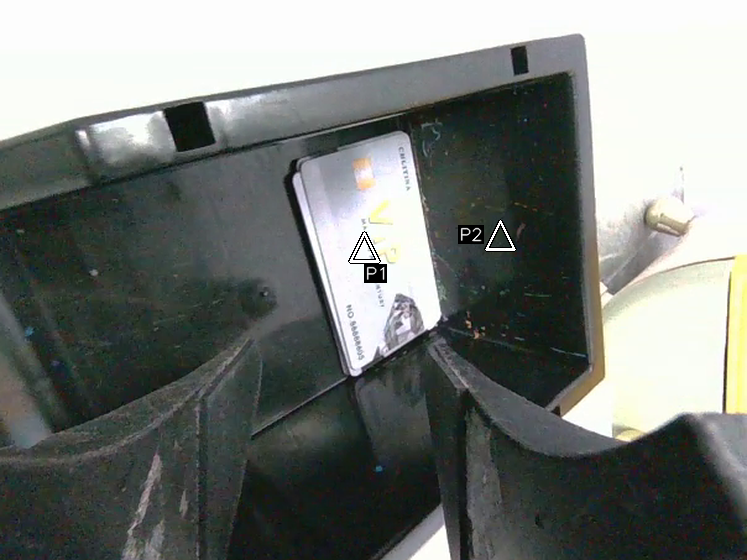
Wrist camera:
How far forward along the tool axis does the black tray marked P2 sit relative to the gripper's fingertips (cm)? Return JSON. {"answer_cm": 4.9}
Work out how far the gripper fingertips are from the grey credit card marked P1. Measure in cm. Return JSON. {"answer_cm": 5.7}
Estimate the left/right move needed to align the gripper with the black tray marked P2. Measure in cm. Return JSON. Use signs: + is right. {"right_cm": 5.5}
